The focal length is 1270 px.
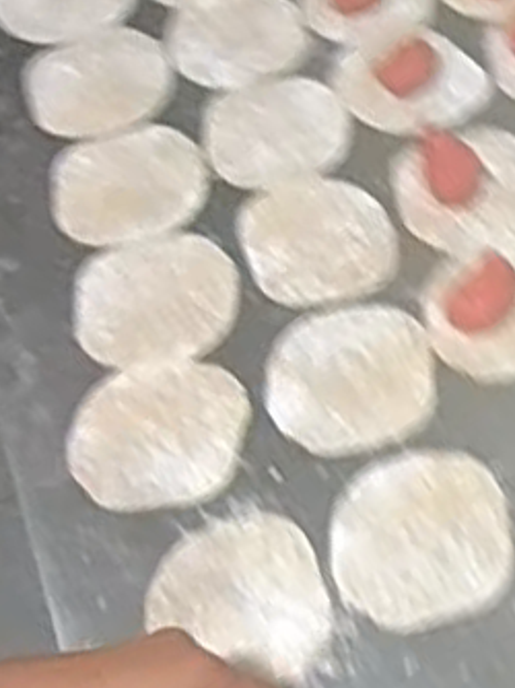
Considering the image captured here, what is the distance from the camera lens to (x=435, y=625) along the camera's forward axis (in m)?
0.591

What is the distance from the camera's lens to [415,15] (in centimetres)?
78.6

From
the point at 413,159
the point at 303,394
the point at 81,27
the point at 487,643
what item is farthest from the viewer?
the point at 81,27

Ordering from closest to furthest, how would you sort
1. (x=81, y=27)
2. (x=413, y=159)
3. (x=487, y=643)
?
(x=487, y=643), (x=413, y=159), (x=81, y=27)

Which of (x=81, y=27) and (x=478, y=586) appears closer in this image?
(x=478, y=586)

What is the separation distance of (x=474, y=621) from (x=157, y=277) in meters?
0.250

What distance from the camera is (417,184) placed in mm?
713

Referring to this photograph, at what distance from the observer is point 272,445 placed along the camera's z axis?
63.9 cm

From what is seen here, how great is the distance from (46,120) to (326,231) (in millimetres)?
189

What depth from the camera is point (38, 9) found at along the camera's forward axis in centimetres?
80.8

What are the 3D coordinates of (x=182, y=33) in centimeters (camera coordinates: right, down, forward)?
(-4.8, -19.7, 79.5)

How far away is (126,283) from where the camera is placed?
697 millimetres

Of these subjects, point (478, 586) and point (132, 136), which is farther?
point (132, 136)

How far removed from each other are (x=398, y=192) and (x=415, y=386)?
0.406 feet

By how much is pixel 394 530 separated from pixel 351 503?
2.4cm

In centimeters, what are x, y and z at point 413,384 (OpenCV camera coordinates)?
(8.0, 2.0, 65.2)

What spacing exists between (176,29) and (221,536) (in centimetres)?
34.4

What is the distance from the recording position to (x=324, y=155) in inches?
28.80

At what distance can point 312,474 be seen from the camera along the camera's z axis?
2.060ft

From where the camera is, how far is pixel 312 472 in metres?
0.629

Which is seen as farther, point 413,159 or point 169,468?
point 413,159

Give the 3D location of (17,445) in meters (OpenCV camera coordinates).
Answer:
(-0.122, 0.051, 0.656)

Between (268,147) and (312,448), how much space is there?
0.199m
